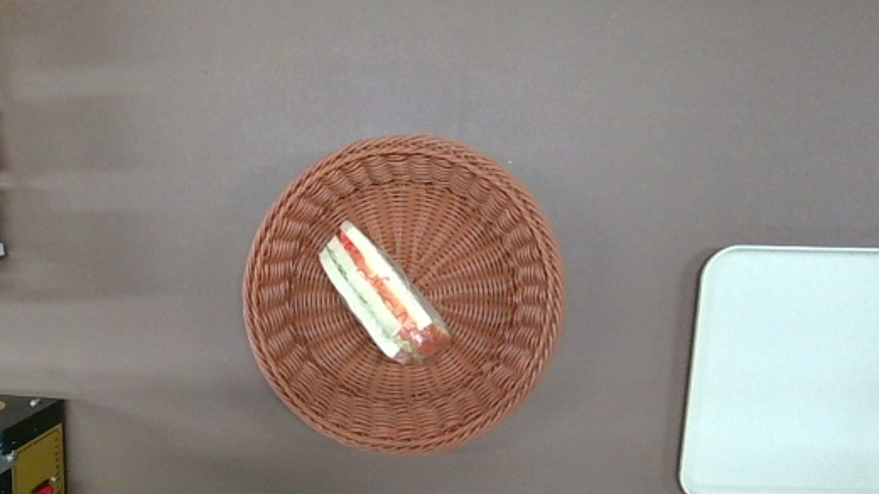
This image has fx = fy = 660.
Input: In a smallest-to-largest lineup, would putting the round reddish-brown basket at column 491, row 270 after the sandwich be a mistake?
Output: no
Input: If you wanted to hide one of these under the other, which would go on top, the sandwich or the round reddish-brown basket at column 491, row 270?
Output: the round reddish-brown basket
Input: Turning the image 90 degrees counterclockwise, in which half would the cream tray at column 793, row 380 land, top or bottom?
Output: top
